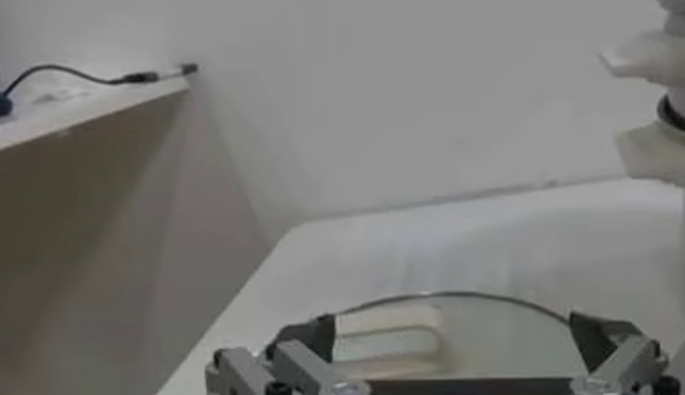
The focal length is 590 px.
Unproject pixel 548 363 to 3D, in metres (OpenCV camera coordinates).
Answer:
(0.135, 0.109, 0.369)

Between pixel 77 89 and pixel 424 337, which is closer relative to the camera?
pixel 424 337

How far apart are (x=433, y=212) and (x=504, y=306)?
25.5 cm

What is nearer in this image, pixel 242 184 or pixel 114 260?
pixel 242 184

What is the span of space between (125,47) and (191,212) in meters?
0.223

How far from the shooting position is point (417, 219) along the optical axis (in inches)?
26.92

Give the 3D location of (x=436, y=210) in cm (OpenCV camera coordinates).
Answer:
(11.5, 1.6, 69.6)

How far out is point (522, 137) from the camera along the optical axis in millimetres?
675

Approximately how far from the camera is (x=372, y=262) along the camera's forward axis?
596 millimetres

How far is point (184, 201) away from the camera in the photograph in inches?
31.95

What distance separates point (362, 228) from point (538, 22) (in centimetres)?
31.1

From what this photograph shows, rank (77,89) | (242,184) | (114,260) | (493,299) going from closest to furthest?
(493,299) → (77,89) → (242,184) → (114,260)

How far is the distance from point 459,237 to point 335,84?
0.801 feet

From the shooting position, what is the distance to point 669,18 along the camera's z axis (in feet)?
1.017

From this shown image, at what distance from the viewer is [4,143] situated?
1.605ft

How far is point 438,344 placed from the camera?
0.339 m

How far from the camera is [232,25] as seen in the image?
2.355 ft

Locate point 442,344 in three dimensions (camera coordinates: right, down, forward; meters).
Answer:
(0.059, 0.085, 0.337)

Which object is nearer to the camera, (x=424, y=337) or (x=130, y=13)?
(x=424, y=337)

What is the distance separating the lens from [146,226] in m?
0.837

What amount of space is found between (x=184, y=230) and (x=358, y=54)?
1.117ft

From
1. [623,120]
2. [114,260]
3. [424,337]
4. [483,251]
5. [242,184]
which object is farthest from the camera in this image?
[114,260]

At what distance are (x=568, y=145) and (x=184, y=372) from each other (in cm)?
47.4
